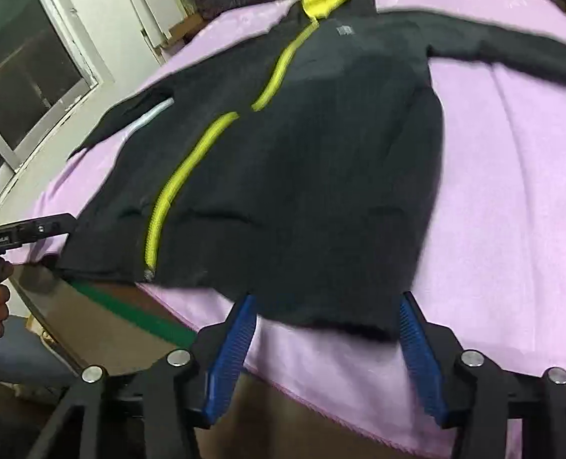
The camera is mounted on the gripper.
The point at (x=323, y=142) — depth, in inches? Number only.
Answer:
7.4
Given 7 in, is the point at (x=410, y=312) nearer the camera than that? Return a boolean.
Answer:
true
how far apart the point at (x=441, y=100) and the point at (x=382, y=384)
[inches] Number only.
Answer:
7.8
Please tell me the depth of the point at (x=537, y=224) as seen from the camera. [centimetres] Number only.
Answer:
11.3
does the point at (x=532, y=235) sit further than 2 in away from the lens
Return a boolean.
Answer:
true
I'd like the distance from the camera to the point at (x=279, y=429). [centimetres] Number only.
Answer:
10.7
